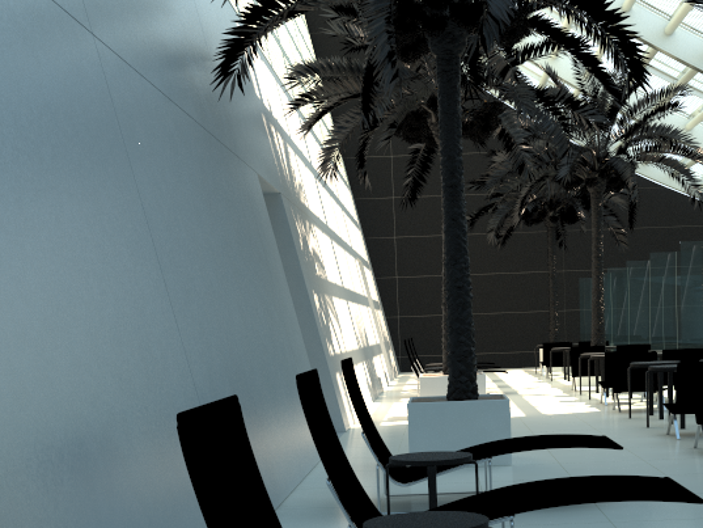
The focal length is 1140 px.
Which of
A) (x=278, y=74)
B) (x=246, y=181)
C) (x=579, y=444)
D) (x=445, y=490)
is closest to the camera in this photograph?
(x=579, y=444)

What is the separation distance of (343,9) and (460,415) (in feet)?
26.4

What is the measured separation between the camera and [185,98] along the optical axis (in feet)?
33.4

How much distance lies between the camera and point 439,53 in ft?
38.4

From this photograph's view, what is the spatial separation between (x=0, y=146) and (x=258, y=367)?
5.02m

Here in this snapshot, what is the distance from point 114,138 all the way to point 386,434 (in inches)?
330

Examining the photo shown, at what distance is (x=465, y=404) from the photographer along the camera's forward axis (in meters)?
10.9

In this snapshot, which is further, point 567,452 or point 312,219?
point 312,219

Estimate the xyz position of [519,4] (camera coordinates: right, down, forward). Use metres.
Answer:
(1.63, -2.45, 11.52)

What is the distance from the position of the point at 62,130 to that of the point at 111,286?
0.80 metres

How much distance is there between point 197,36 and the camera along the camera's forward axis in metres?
12.0

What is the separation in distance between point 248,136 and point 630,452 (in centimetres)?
575

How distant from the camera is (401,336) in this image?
36.2 metres

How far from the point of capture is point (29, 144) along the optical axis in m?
5.50

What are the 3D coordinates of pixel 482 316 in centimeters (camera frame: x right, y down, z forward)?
(411, 164, 3601)

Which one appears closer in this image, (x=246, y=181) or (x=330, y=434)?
(x=330, y=434)

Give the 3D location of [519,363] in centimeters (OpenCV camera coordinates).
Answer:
(528, 310, 3586)

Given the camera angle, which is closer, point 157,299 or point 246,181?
point 157,299

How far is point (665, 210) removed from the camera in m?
35.8

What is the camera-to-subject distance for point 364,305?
2715 cm

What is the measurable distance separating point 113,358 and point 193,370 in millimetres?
1671

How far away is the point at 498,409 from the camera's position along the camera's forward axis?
10.9m

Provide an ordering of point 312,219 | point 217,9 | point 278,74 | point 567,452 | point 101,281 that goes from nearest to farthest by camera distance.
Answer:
point 101,281 < point 567,452 < point 217,9 < point 312,219 < point 278,74
